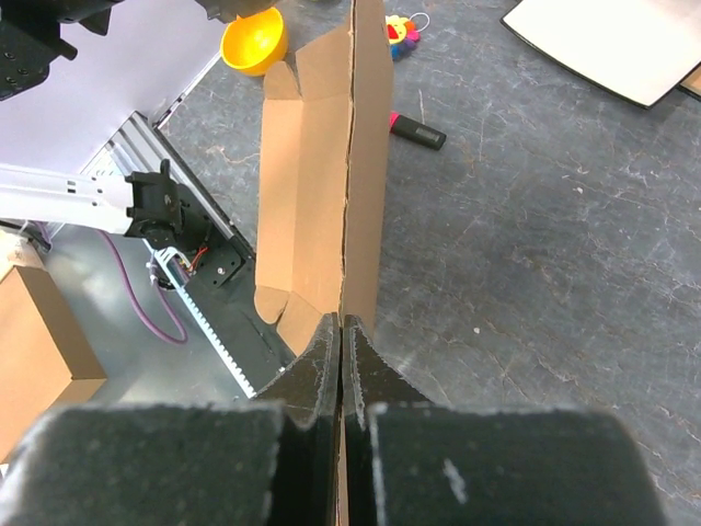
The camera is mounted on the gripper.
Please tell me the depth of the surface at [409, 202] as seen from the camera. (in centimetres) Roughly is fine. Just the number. 57
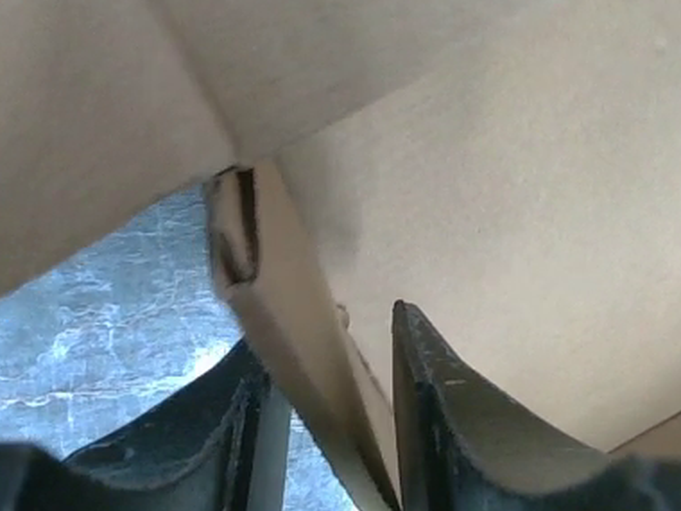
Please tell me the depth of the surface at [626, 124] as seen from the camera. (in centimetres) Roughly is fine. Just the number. 17
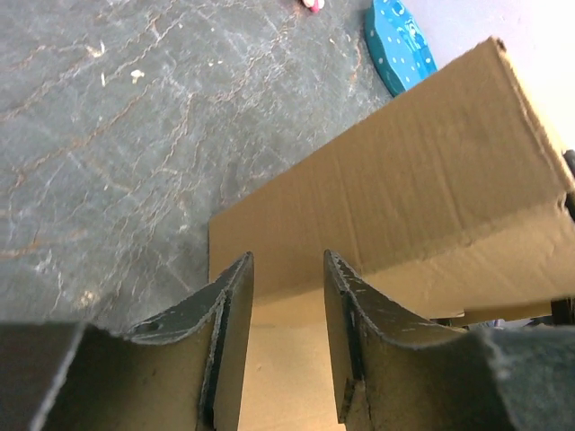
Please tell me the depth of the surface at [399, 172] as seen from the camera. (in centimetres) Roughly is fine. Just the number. 13
